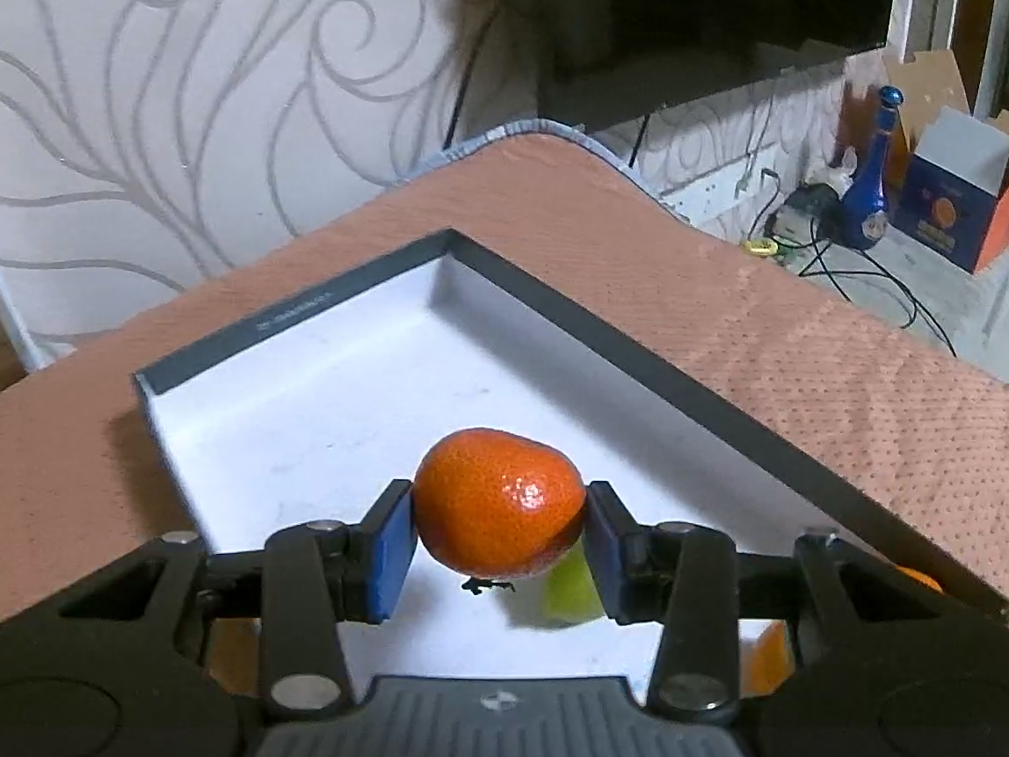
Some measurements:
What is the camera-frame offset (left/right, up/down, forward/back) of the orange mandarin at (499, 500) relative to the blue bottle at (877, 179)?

Left by 684mm, down by 333mm, back by 901mm

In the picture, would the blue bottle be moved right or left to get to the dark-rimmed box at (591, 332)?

Left

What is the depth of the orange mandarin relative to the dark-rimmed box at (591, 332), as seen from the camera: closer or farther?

Closer

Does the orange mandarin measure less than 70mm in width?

Yes

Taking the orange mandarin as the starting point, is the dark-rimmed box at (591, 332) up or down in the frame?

Up

